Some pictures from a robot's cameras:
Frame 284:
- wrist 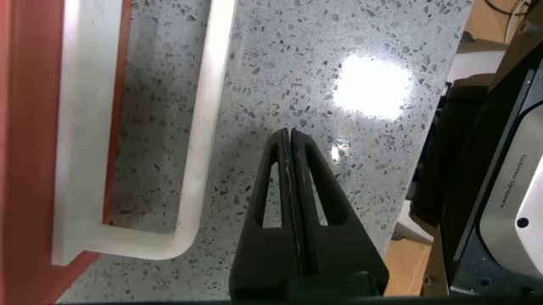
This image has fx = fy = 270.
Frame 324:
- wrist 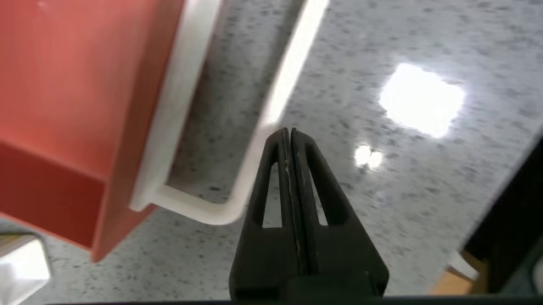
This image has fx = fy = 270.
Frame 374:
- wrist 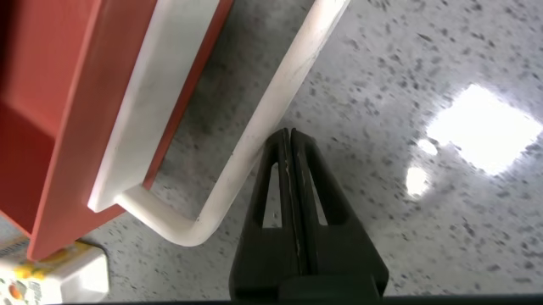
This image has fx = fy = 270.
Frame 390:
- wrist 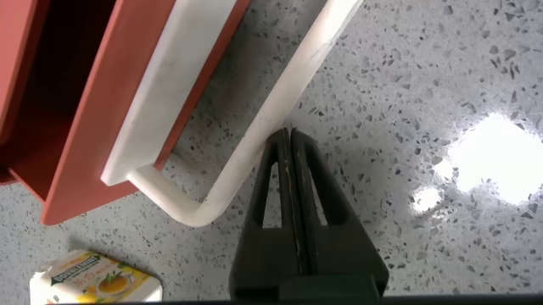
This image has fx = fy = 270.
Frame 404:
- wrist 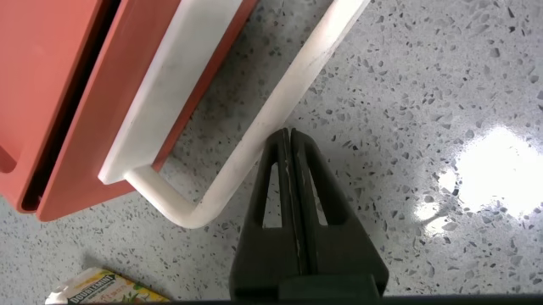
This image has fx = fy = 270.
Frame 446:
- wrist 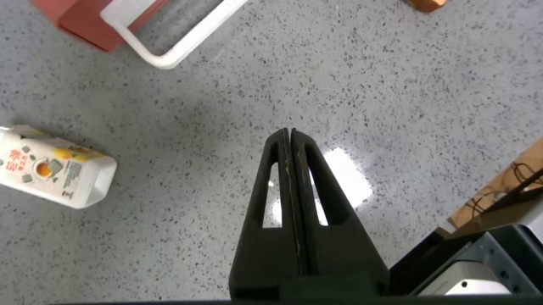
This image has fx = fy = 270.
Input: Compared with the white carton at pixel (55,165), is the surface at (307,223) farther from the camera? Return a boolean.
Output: false
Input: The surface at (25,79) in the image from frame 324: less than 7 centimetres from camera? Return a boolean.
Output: false
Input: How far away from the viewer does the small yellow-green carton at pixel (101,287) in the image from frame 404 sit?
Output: Roughly 19.5 centimetres.
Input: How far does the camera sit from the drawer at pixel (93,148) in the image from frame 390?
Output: 10.7 centimetres or so.
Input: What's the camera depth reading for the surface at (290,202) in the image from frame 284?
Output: Depth: 8.3 centimetres.
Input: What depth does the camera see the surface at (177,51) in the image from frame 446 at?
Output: I'd say 20.9 centimetres.
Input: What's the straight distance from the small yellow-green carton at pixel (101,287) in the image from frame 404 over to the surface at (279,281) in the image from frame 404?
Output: Estimated: 19.4 centimetres.
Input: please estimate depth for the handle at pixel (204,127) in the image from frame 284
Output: Looks like 11.5 centimetres.
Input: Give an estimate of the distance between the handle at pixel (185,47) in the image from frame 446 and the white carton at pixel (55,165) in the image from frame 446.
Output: 13.6 centimetres or so.
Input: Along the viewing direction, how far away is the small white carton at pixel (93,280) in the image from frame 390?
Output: The small white carton at pixel (93,280) in the image from frame 390 sits about 18.8 centimetres away.
